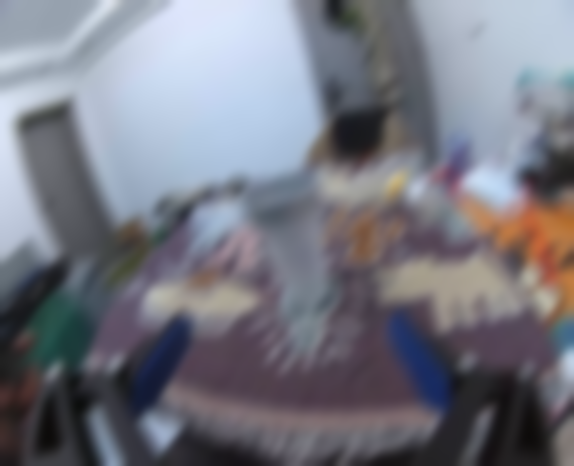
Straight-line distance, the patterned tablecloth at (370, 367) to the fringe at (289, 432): 99 millimetres.
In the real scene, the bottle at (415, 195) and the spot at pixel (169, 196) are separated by 2211 millimetres, point to point.
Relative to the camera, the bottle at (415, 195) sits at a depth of 402 millimetres.
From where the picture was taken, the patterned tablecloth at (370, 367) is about 207 millimetres away.
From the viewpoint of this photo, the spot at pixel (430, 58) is 1238 millimetres away.
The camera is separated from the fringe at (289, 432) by 166 millimetres.
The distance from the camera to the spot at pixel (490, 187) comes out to 355 millimetres.
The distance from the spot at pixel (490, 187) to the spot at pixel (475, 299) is 270 millimetres.
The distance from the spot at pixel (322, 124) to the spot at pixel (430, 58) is 1027 millimetres.
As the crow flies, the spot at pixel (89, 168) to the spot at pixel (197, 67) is 1643 millimetres.
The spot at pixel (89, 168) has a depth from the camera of 2058 millimetres.
